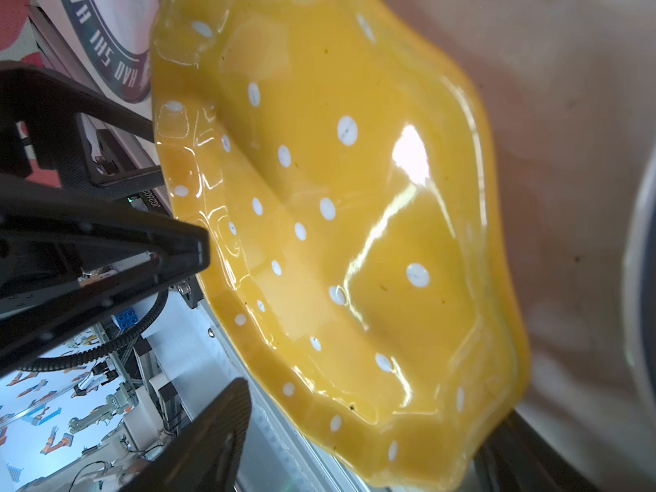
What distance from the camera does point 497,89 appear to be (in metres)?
0.06

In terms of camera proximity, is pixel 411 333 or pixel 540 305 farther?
pixel 411 333

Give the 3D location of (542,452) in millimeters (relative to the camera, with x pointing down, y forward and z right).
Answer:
(44, 59, 48)

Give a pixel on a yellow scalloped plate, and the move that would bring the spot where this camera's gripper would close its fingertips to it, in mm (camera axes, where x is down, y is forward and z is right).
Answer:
[341, 213], offset (-58, 6, -3)

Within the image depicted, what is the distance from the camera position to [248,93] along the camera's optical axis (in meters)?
0.11

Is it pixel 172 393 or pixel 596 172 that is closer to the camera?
pixel 596 172

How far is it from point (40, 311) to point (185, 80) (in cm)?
9.7

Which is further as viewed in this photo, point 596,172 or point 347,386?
point 347,386

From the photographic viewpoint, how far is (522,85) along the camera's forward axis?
60 millimetres

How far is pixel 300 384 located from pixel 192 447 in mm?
100

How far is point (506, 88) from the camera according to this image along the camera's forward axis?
6.2 cm

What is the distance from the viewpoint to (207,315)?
29.2 centimetres

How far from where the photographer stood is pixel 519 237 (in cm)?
7.1

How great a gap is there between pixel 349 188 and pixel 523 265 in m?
0.06

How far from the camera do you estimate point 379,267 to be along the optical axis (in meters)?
0.10

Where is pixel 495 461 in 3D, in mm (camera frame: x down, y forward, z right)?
(56, 74, 47)

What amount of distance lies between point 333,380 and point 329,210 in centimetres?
8.8

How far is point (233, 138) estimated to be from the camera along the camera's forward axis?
13.4 cm
